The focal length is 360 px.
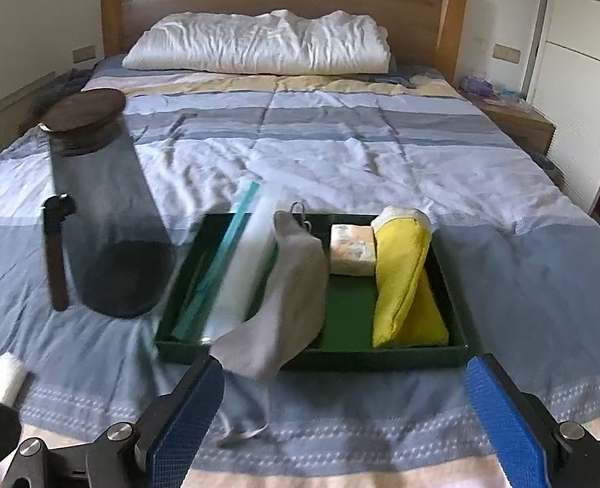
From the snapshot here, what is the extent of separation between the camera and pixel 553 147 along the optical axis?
1.394 metres

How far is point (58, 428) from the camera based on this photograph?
0.846ft

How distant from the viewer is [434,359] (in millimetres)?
323

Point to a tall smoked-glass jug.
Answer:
[108, 208]

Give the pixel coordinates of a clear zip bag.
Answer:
(247, 265)

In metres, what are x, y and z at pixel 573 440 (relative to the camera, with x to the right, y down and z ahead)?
(0.060, 0.044, 0.055)

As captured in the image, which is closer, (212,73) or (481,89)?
(212,73)

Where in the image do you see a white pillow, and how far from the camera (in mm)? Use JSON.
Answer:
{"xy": [261, 43], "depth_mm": 1176}

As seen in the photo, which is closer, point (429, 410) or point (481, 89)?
point (429, 410)

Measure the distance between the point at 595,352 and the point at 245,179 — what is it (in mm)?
593

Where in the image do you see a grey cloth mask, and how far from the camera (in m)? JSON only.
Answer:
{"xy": [287, 306], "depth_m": 0.322}

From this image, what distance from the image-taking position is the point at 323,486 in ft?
0.795

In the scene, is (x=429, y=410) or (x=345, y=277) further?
(x=345, y=277)

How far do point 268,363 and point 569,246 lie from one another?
19.59 inches

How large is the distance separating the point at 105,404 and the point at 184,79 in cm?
126.6

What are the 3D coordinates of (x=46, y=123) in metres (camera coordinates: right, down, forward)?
(-0.238, -0.112, 0.262)

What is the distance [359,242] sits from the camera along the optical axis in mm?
441

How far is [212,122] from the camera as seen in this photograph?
0.875 metres

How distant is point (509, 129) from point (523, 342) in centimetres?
143.1

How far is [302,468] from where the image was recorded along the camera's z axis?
0.838ft

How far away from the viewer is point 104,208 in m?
0.309

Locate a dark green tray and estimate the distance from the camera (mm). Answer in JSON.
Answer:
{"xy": [316, 361], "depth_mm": 323}

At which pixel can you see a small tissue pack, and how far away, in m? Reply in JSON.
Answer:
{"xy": [352, 242], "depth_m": 0.442}
